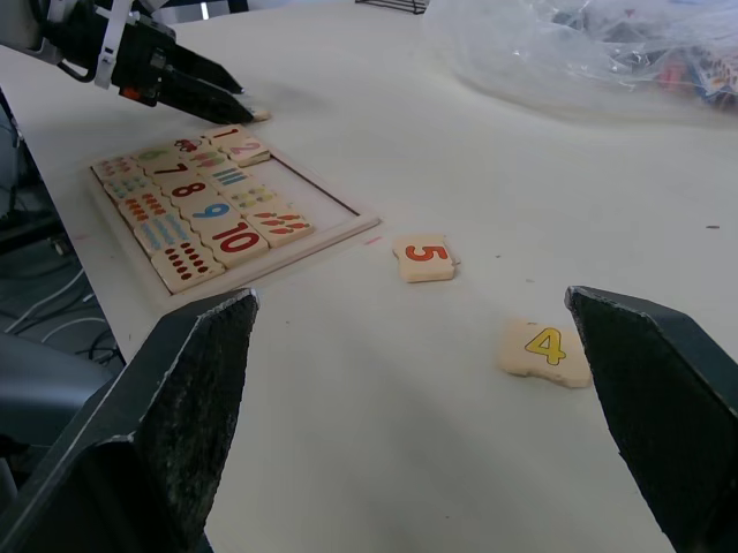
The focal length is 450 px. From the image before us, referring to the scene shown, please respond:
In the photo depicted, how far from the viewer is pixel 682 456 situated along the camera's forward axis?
0.07 meters

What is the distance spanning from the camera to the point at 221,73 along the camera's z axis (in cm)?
41.4

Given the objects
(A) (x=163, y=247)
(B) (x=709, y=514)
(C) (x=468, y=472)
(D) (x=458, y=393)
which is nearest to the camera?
(B) (x=709, y=514)

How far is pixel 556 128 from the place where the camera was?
0.37 meters

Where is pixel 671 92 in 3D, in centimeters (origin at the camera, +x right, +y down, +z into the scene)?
(26.9, -15.9, 39.5)

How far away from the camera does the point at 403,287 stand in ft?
0.74

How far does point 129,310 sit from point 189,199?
0.316 feet

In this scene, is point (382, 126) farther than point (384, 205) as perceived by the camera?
Yes

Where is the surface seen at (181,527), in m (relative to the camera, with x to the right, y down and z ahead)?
(-0.027, 0.036, 0.064)

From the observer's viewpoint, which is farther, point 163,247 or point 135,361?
point 163,247

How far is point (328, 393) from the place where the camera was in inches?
6.98

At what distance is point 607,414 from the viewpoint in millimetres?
87

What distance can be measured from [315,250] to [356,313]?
2.16 inches

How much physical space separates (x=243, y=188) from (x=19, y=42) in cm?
21.4

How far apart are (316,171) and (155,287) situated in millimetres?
146

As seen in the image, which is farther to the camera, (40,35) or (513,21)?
(513,21)

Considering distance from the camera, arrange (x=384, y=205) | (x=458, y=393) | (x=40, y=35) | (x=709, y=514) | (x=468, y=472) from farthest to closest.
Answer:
(x=40, y=35) > (x=384, y=205) > (x=458, y=393) > (x=468, y=472) > (x=709, y=514)

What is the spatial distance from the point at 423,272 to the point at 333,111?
0.25 meters

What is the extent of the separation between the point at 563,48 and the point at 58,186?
0.43 meters

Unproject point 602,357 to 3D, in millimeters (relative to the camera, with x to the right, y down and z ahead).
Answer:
(46, 17, 88)

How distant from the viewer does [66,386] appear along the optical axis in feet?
1.33

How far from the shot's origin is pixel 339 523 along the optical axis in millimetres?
139

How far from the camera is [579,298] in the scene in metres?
0.09
